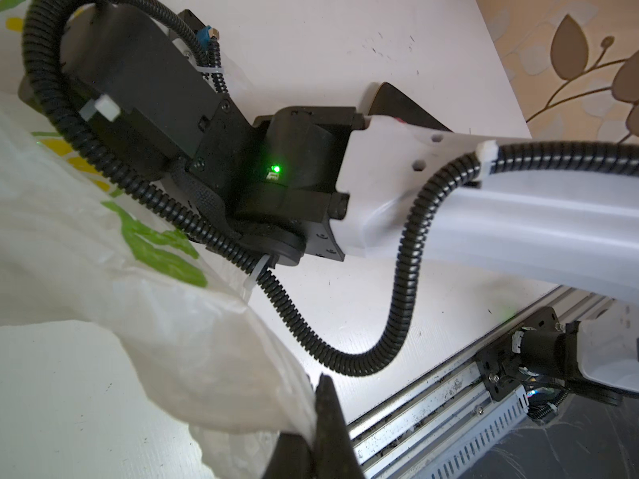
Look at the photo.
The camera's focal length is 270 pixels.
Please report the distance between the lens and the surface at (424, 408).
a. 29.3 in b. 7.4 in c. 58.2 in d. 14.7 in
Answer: d
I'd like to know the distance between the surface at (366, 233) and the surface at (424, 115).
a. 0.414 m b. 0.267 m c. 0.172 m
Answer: a
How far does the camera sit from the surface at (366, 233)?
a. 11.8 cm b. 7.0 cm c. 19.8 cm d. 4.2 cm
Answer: a
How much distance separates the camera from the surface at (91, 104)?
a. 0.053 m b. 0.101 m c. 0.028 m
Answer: b
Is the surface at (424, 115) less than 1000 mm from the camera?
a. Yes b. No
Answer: a
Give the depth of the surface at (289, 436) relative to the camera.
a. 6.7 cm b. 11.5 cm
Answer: a
